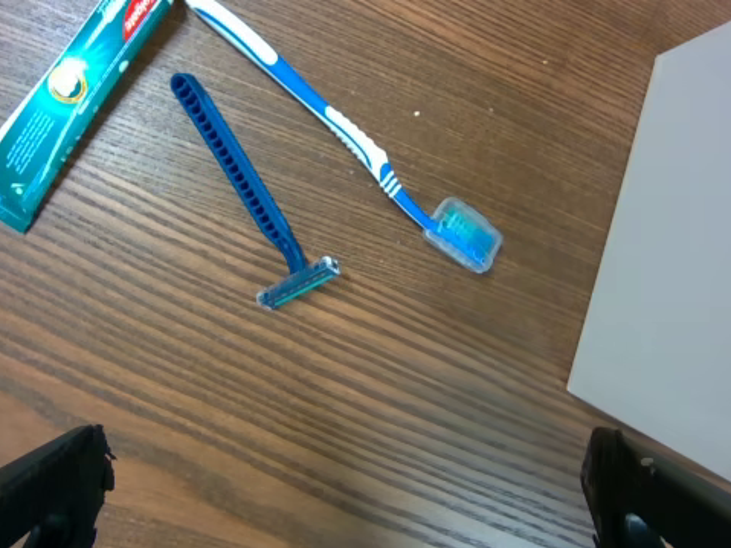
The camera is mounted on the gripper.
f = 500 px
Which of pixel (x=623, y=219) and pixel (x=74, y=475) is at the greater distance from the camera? That's pixel (x=623, y=219).
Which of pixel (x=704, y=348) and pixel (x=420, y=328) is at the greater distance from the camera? That's pixel (x=420, y=328).
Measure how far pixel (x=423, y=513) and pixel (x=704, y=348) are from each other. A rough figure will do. ~16 cm
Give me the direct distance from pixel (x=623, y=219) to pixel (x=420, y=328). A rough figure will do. I'd say 12 cm.
